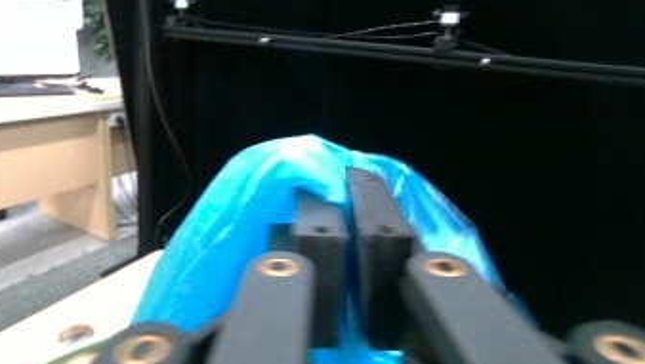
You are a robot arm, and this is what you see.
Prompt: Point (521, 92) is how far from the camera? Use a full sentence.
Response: Measured from the camera, point (521, 92) is 109.1 centimeters away.

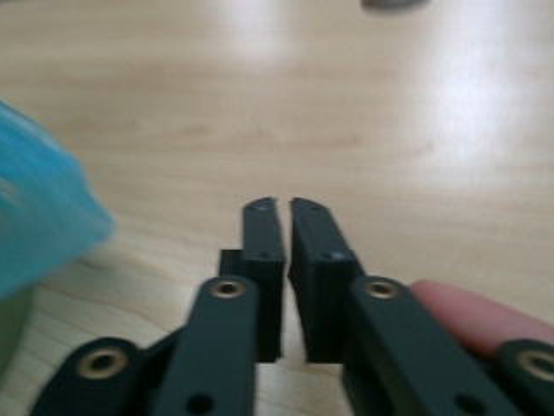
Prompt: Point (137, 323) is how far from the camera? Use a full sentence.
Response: Measured from the camera, point (137, 323) is 14.1 centimeters away.

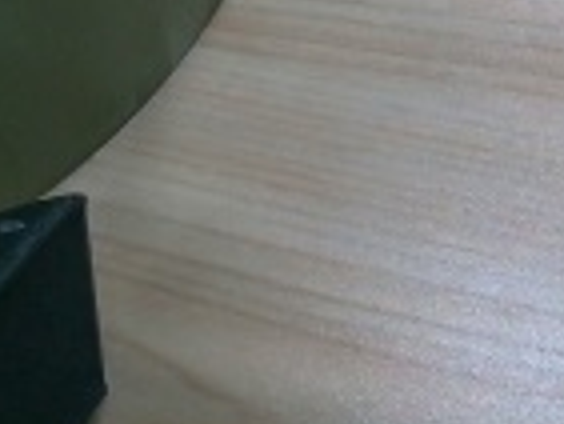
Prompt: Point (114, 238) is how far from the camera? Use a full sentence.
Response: Measured from the camera, point (114, 238) is 13.5 centimeters away.

